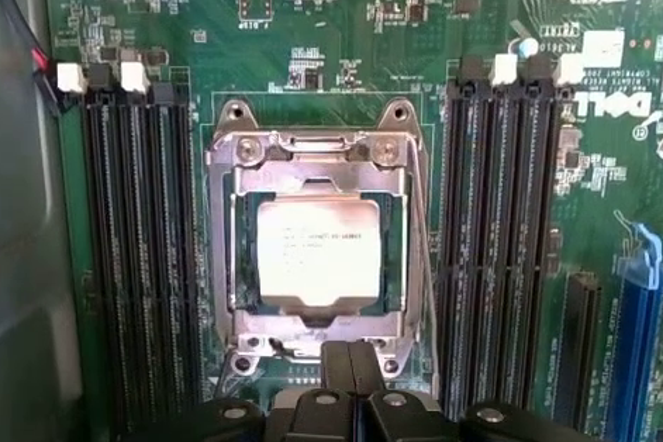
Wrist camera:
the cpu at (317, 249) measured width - 4.3 centimeters
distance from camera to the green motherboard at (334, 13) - 18.3 centimeters
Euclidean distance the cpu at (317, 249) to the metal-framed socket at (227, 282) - 3.7 centimeters
